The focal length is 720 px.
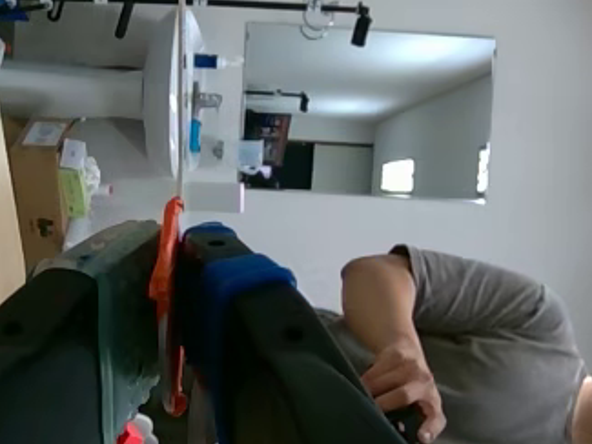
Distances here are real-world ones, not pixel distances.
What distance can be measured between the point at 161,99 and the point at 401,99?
3.074ft

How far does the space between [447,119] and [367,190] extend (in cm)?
38.7

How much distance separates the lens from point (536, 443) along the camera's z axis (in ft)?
3.308

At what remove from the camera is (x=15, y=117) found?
2201 millimetres

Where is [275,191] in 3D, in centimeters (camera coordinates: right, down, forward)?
(-7.5, -10.6, 253.6)

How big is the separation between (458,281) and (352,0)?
5.686 ft

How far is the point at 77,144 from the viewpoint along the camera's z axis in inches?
81.20

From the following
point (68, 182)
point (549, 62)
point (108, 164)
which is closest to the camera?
point (68, 182)

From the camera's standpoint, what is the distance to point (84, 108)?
7.350ft

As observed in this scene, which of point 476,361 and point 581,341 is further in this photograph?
point 581,341

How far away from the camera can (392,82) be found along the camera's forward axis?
8.646 ft

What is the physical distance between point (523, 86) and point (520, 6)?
0.904 ft

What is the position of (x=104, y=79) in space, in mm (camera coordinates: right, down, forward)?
(-616, -460, 2253)

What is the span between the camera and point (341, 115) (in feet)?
8.764

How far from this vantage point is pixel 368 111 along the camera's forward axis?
2.659 metres

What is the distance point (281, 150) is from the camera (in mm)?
2651

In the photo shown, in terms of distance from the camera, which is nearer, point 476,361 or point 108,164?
point 476,361
